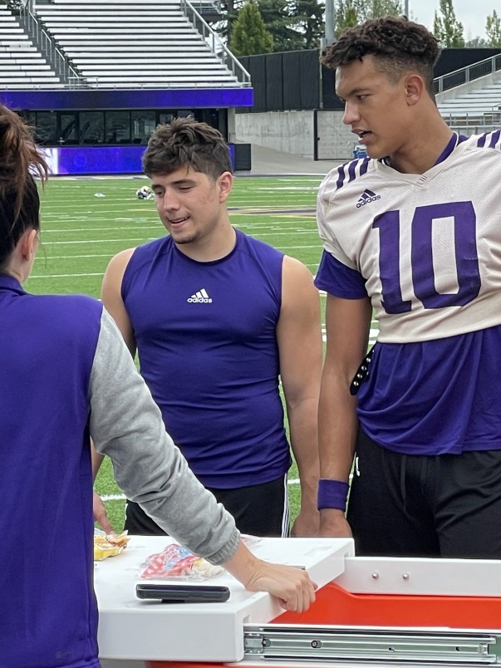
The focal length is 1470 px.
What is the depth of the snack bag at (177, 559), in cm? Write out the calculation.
Edges: (141, 569), (222, 569)
Physical size across the line of sight: about 15.9 cm
Size in pixels = 222 - 141 = 81 px
Depth = focal length * physical size / size in pixels = 1470 * 15.9 / 81 = 288.6 cm
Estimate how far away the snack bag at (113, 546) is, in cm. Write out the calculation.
Edges: (93, 540), (128, 540)
Physical size across the line of sight: about 7.5 cm
Size in pixels = 128 - 93 = 35 px
Depth = focal length * physical size / size in pixels = 1470 * 7.5 / 35 = 315.0 cm
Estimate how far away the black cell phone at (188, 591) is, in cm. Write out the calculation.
Edges: (135, 592), (230, 594)
Physical size across the line of sight: about 17.4 cm
Size in pixels = sqrt((230 - 135)^2 + (594 - 592)^2) = 95 px
Depth = focal length * physical size / size in pixels = 1470 * 17.4 / 95 = 269.2 cm
